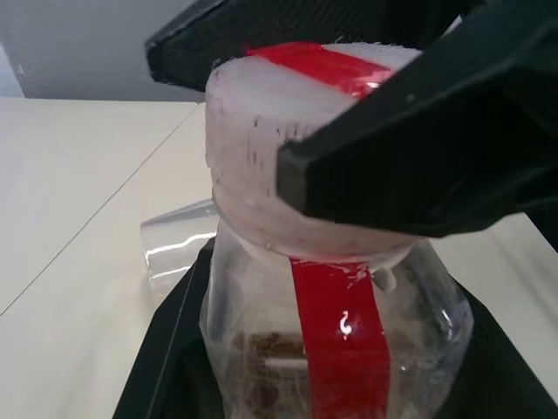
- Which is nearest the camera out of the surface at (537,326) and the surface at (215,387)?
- the surface at (215,387)
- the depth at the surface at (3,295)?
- approx. 24.2 centimeters
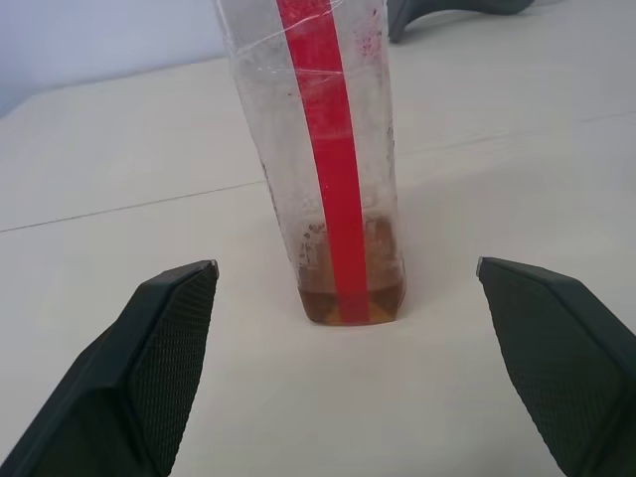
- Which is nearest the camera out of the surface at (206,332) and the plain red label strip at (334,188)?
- the surface at (206,332)
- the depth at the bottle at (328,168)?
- approx. 13.0 centimeters
